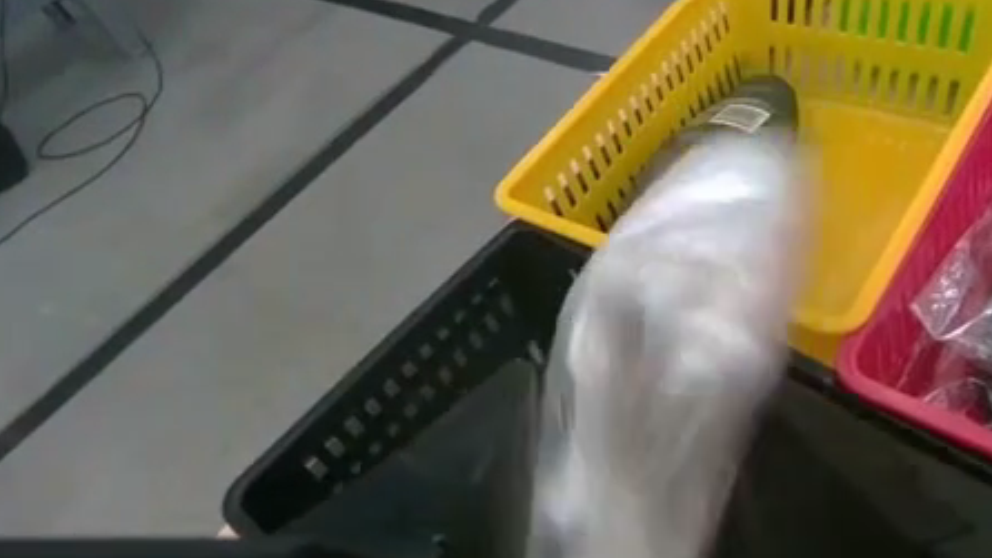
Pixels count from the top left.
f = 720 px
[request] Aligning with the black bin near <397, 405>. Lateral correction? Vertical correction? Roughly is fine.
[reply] 6 cm left; 5 cm down
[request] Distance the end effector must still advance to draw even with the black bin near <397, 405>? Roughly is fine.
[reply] approx. 8 cm
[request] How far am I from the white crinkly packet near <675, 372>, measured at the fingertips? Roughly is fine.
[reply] approx. 2 cm
